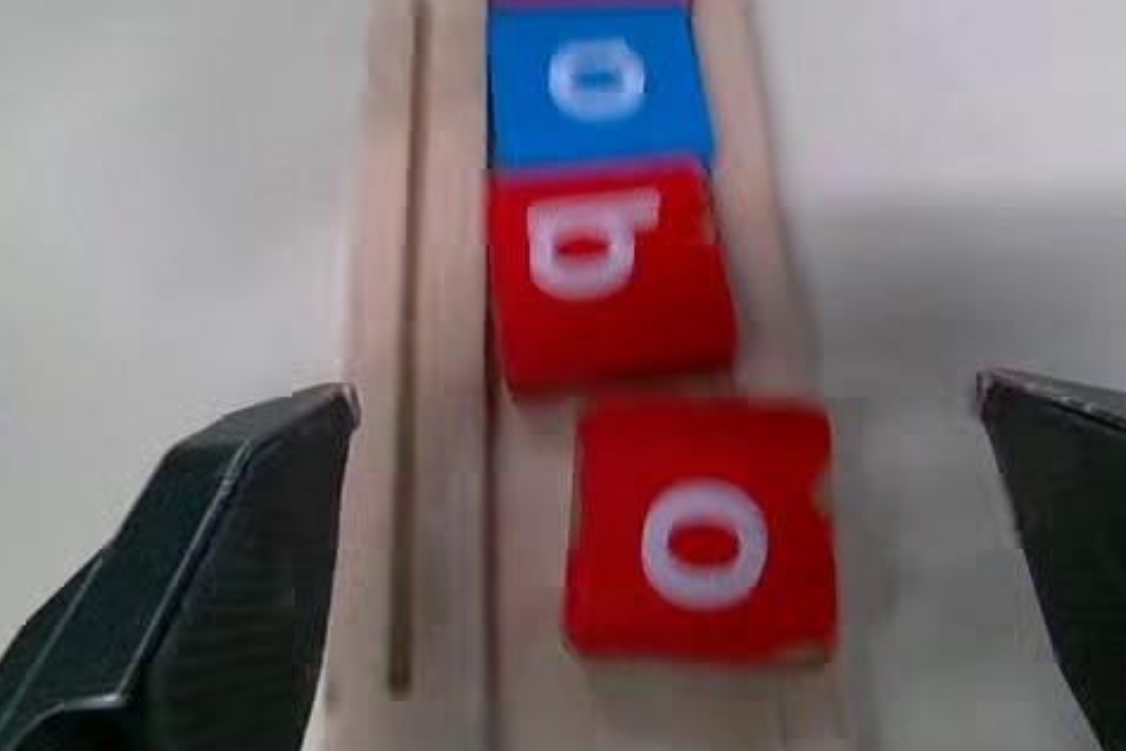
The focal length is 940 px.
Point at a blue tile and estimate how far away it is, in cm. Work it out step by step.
Location: (592, 84)
Edge pixels: (492, 90), (701, 81)
Size in pixels = sqrt((701 - 492)^2 + (90 - 81)^2) = 209 px
Physical size ≈ 3.1 cm
Depth = focal length * physical size / size in pixels = 940 * 3.1 / 209 = 13.9 cm
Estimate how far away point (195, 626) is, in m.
0.062
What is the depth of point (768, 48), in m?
0.154
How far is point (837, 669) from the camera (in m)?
0.110
